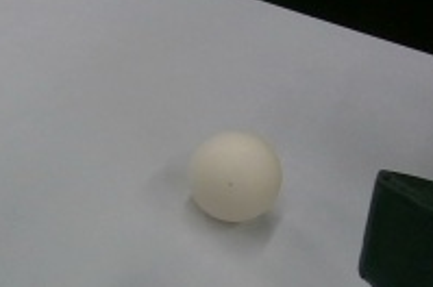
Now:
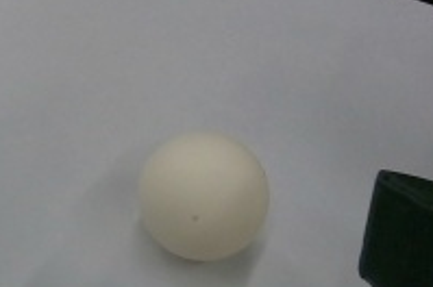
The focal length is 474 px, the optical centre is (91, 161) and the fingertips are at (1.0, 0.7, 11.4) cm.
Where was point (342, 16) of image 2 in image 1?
[341, 57]
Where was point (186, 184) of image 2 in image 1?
[225, 162]
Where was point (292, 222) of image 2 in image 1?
[303, 204]
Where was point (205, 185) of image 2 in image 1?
[238, 162]
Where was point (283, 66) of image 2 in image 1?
[295, 93]
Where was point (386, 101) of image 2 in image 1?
[379, 120]
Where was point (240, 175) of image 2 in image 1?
[264, 157]
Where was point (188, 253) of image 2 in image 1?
[224, 215]
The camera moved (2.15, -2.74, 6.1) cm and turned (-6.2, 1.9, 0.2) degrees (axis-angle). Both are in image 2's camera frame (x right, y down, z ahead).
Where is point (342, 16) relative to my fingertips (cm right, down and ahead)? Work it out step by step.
Same point in image 1: (341, 57)
Lens distortion: small
With the camera's turn undone = (341, 57) rotated by (6.2, -1.9, -0.2) degrees = (328, 3)
Parallax in x = 328 - 342 = -14 px
Pixels from centre = 328 - 91 = 237 px
Depth = (focal length × move right - pixels from centre × move ahead) / parallax = (474 × 2.15 - 237 × 6.1) / (-14) = (1019.1 - 1445.7) / (-14) = -426.6 / (-14) = 30.5 cm
Right of the camera ≈ 16.3 cm
Down from the camera ≈ -9.4 cm
From the fingertips = (right, down, depth) - fingertips = (16.3, -9.4, 30.5) - (1.0, 0.7, 11.4) = (15.3, -10.1, 19.1) cm
Is that point where the fingertips would close? no
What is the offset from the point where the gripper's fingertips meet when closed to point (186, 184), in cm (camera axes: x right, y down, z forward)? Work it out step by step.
Same point in image 1: (225, 162)
Lens distortion: small
With the camera's turn undone = (225, 162) rotated by (6.2, -1.9, -0.2) degrees = (209, 110)
Parallax in y = 110 - 184 = -74 px
Pixels from centre = 110 - 161 = -51 px
Depth = (focal length × move down - pixels from centre × move ahead) / parallax = (474 × (-2.74) - (-51) × 6.1) / (-74) = (-1298.76 - (-311.1)) / (-74) = -987.66 / (-74) = 13.3 cm
Right of the camera = (x - centre x) × depth / focal length = (186 - 91) × 13.3 / 474 = 2.7 cm
Down from the camera = (y - centre y) × depth / focal length = (184 - 161) × 13.3 / 474 = 0.6 cm
From the fingertips = (right, down, depth) - fingertips = (2.7, 0.6, 13.3) - (1.0, 0.7, 11.4) = (1.7, -0.1, 1.9) cm
Is that point where the fingertips would close? no
